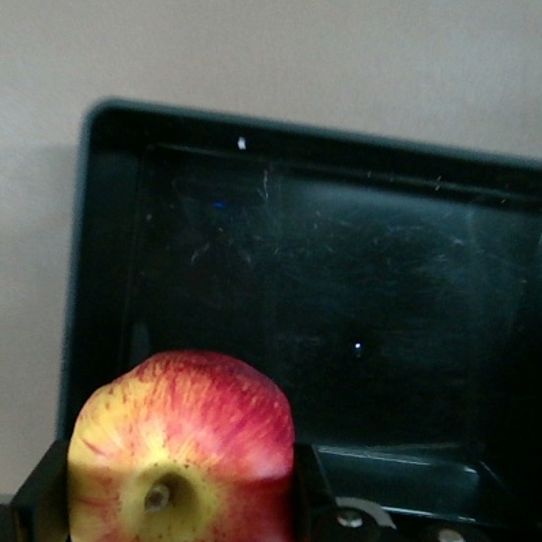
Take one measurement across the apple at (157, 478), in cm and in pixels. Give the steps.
Actual size ≈ 5.9 cm
Opposite edges: (68, 478), (291, 478)
Size in pixels = 291 - 68 = 223 px
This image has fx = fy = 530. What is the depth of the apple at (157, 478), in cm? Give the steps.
Distance from the camera = focal length · actual size / size in pixels = 530 · 5.9 / 223 = 14.0 cm
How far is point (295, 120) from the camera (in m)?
0.31
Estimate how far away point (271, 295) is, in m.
0.33
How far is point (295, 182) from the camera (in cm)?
31.7
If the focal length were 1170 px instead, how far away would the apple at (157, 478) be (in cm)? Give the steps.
Distance from the camera = focal length · actual size / size in pixels = 1170 · 5.9 / 223 = 31.0 cm
